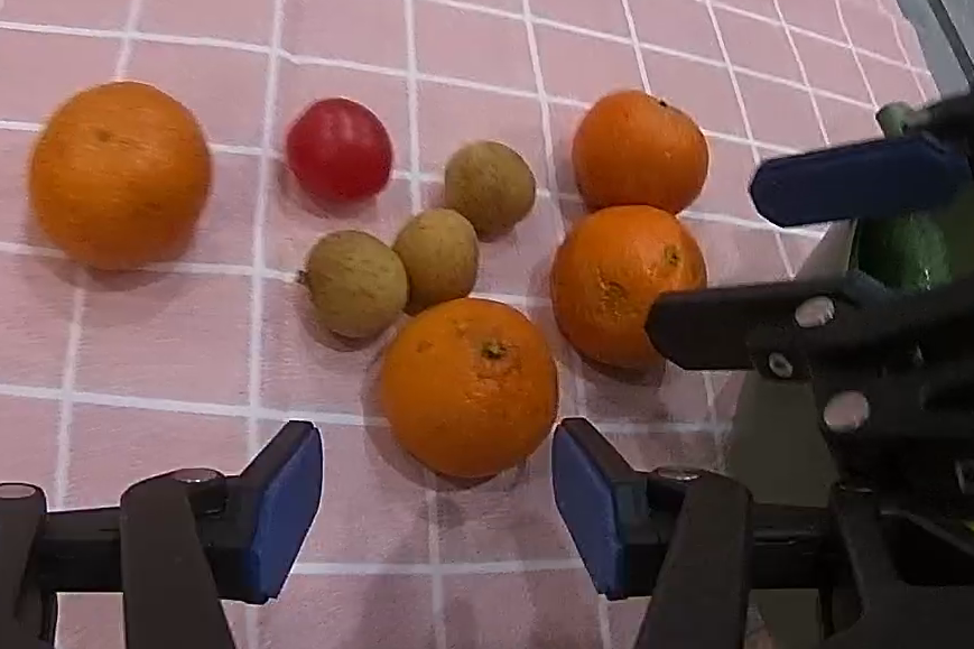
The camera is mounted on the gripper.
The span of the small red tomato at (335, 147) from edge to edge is 2.9 cm.
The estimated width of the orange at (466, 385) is 4.2 cm.
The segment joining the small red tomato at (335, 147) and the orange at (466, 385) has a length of 7.6 cm.
